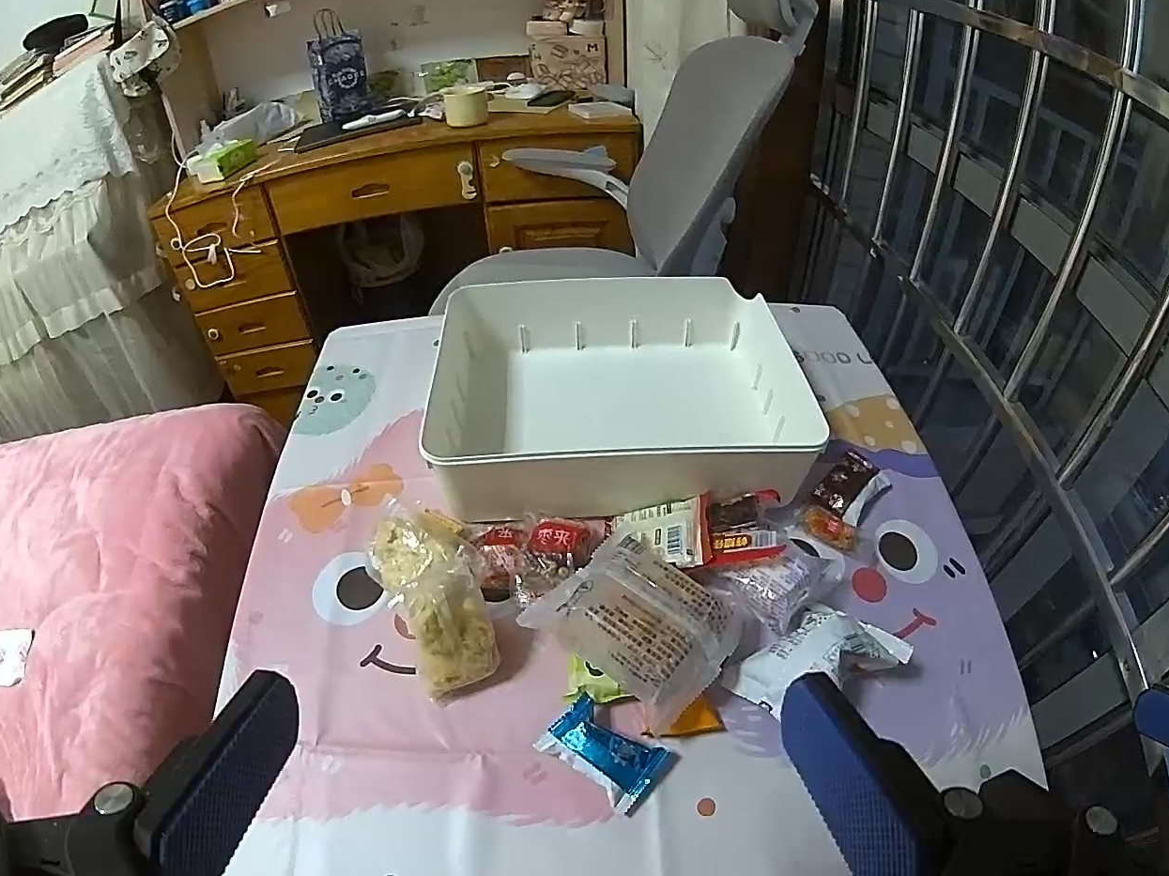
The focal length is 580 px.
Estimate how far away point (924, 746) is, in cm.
33.2
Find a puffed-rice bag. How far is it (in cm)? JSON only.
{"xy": [444, 620], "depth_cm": 37.5}
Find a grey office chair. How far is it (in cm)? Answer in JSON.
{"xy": [707, 122], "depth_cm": 66.4}
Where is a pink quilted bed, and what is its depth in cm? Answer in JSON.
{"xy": [69, 591], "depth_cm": 63.5}
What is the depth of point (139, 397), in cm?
137.0
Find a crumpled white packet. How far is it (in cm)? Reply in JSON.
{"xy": [820, 653], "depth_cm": 32.7}
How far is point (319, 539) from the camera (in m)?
0.49
